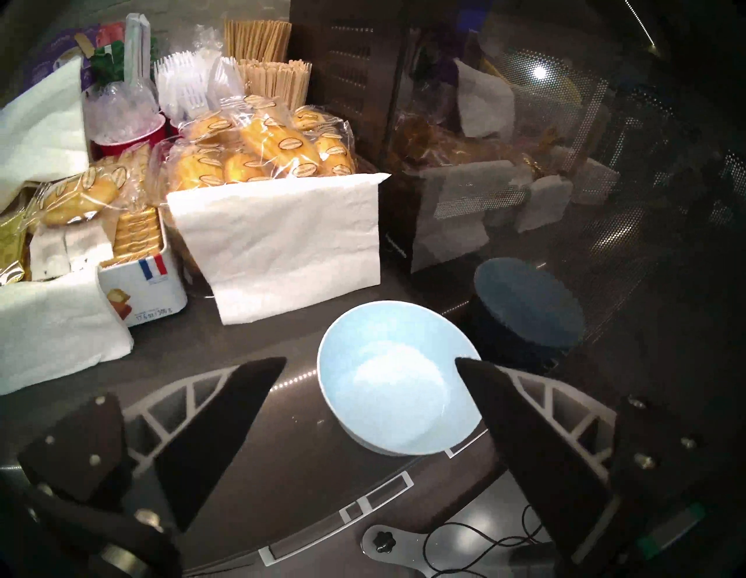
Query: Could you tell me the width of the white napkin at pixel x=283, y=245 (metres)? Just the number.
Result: 0.162
